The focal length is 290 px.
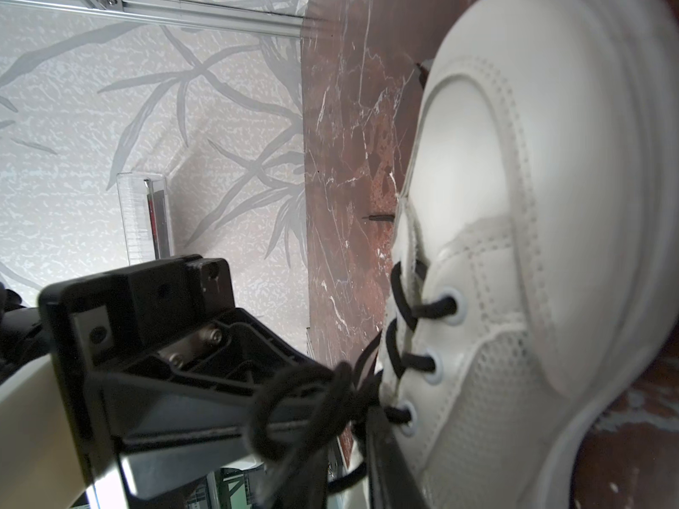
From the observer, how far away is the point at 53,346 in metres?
0.104

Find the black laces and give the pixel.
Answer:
(296, 395)

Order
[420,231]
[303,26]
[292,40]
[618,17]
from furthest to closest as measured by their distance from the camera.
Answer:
[292,40] > [303,26] > [420,231] > [618,17]

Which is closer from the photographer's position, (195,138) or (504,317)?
(504,317)

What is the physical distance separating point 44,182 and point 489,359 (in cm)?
89.9

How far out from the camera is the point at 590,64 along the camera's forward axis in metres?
0.056

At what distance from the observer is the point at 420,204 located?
0.099 metres

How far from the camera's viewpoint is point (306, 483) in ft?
0.206

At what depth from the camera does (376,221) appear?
269mm

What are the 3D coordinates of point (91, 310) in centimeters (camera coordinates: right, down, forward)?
(-9.3, 2.0, 11.0)

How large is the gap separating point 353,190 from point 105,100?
2.103 ft

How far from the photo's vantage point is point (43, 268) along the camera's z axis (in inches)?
26.59

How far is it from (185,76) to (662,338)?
2.685 ft

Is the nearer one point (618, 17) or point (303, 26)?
point (618, 17)

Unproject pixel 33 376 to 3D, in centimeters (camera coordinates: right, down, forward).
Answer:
(-10.9, 4.1, 10.4)

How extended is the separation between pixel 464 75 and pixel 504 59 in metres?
0.012

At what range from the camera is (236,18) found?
0.623 meters

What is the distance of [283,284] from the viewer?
823 mm
